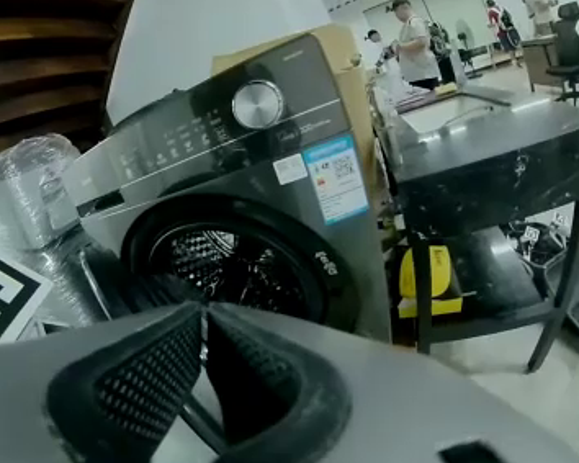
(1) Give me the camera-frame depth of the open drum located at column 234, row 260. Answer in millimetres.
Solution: 916mm
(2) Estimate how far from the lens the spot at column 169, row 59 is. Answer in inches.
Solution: 48.9in
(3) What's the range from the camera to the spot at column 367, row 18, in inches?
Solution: 170.4in
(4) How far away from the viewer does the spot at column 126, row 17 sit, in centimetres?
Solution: 104.9cm
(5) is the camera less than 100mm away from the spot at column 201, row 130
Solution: nope
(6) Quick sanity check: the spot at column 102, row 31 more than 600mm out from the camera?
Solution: yep
